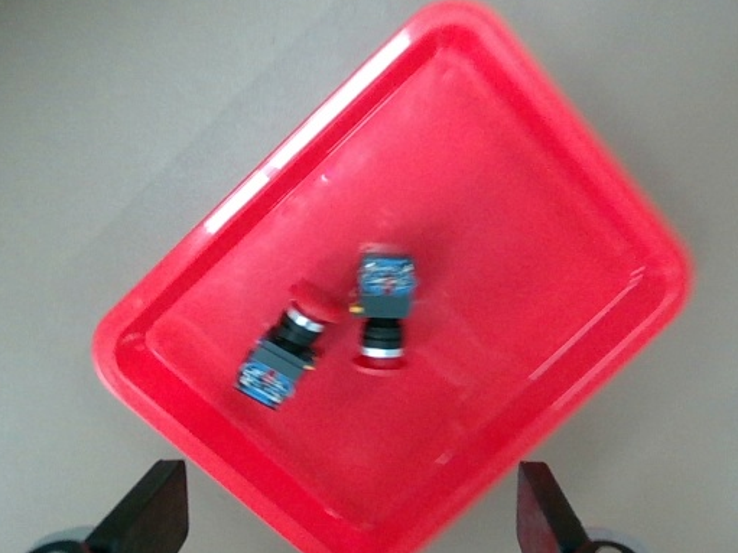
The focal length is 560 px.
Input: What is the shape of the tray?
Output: Rectangular with rounded corners
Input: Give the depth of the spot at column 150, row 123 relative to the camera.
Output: roughly 0.353 m
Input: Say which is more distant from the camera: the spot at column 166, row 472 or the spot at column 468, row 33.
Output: the spot at column 468, row 33
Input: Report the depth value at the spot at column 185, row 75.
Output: roughly 0.348 m
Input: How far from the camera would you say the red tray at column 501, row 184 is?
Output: roughly 0.374 m
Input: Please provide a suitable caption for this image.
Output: Two electrical push-button components rest in a red tray, viewed from above by a gripper-mounted camera.
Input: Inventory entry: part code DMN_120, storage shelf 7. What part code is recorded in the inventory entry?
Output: DMN_120
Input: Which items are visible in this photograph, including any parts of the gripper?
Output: The photograph shows a tray, two push-button switch-like components, and two dark gripper fingers above a grey surface.
